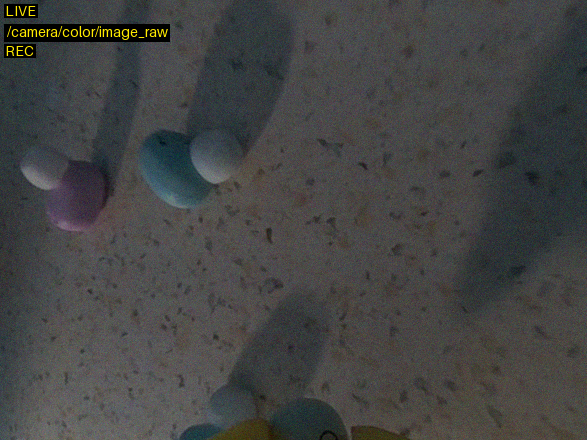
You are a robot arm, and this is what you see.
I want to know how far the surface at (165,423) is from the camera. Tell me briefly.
Around 5.9 inches.
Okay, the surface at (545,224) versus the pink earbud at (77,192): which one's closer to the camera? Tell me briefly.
the surface at (545,224)
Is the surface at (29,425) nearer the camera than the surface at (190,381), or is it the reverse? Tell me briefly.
The surface at (190,381) is closer to the camera.
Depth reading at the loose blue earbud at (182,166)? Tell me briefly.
Estimated at 4.9 inches.
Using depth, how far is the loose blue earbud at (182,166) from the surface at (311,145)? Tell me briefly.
My estimate is 1.2 inches.
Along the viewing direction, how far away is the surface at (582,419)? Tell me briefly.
I'd say 3.4 inches.
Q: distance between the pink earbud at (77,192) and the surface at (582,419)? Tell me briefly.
It's about 5.4 inches.
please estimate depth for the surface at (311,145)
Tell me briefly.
4.7 inches from the camera.
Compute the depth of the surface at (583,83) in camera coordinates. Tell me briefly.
About 3.4 inches from the camera.
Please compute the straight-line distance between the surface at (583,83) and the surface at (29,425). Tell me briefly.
Around 8.3 inches.
